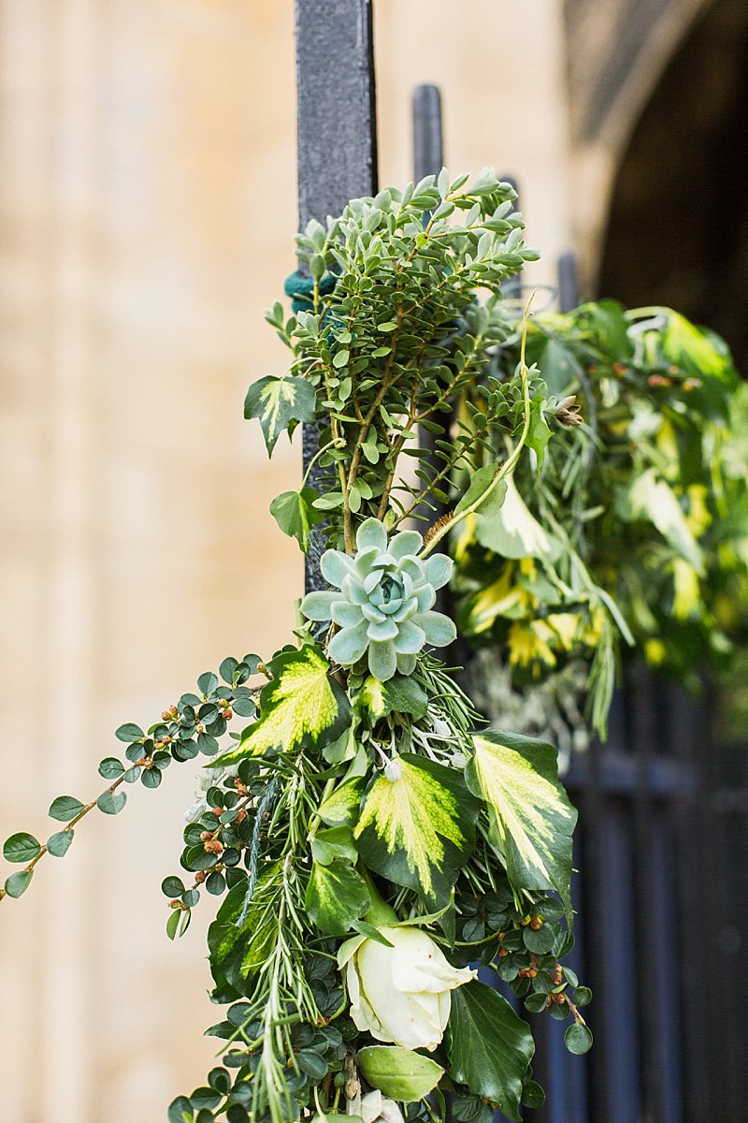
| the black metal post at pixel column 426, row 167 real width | 0.017 m |
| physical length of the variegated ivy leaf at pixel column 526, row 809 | 0.090 m |
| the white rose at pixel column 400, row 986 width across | 0.057 m |
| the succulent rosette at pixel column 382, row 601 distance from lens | 0.666 m |
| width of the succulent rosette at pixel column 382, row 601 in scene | 0.070 m |
